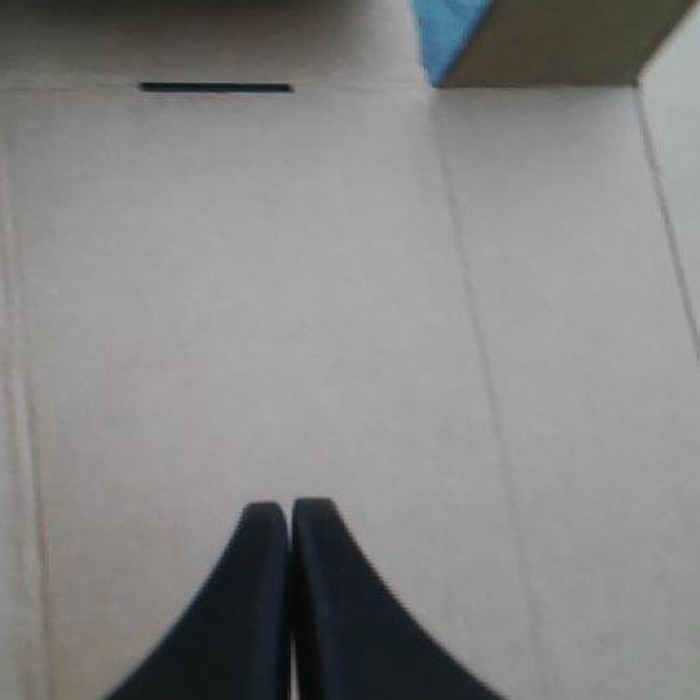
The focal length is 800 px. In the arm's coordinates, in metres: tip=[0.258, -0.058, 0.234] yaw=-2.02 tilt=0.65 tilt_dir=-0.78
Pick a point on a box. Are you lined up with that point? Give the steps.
Box: at (257, 293)
Where the gripper would land if lowered straight down: (175, 558)
Gap right in the image ≈ 0.029 m
Gap up in the image ≈ 0.095 m
Image right, in the arm's axes = (cos(yaw), sin(yaw)) = (cos(-2.02), sin(-2.02)) = (-0.434, -0.901)
Image up, in the arm's axes = (-sin(yaw), cos(yaw)) = (0.901, -0.434)
Move = gap right × image right + gap up × image up = 0.029 × (-0.434, -0.901) + 0.095 × (0.901, -0.434) = (0.073, -0.067) m
New position = tip + move = (0.258, -0.058) + (0.073, -0.067) = (0.331, -0.125) m
Distance to move = √(0.073² + (-0.067)²) = 0.099 m
Lined up (within 0.02 m)? 0.099 ≥ 0.02, so no
